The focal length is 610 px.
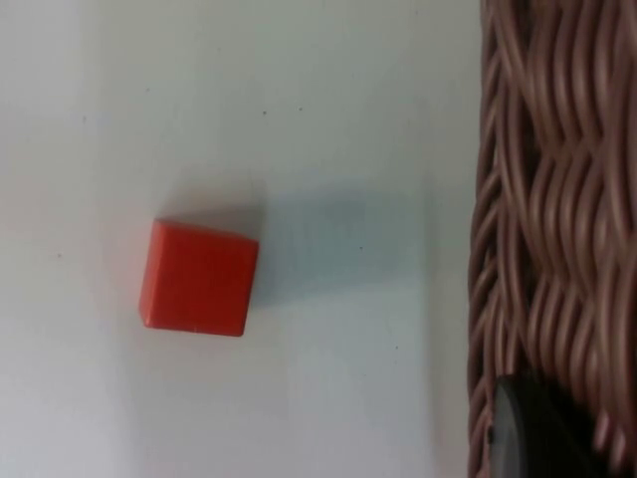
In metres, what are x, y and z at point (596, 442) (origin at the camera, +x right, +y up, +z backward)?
(0.050, -0.035, -0.113)

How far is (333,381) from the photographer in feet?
0.74

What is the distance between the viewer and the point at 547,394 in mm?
132

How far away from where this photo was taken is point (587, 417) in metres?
0.12

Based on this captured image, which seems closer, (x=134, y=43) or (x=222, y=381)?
(x=134, y=43)

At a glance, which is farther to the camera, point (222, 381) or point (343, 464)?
point (343, 464)

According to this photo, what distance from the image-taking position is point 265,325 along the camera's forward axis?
21.3 cm

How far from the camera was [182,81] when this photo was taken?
19.5cm

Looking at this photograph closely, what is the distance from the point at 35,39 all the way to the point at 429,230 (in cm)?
14.6

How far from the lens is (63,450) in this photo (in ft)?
0.63

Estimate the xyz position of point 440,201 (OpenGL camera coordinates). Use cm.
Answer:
(4.5, 1.9, -23.4)

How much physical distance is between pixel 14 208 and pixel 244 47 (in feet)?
0.28

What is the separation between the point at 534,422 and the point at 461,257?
0.12 meters

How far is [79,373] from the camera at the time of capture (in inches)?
7.56

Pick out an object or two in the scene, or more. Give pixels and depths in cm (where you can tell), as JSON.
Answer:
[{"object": "smaller red block", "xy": [196, 279], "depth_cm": 18.0}, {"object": "weave", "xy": [557, 198]}]

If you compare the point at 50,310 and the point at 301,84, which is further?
the point at 301,84

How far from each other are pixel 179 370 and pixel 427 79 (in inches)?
5.37

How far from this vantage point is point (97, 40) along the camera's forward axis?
18.4 cm
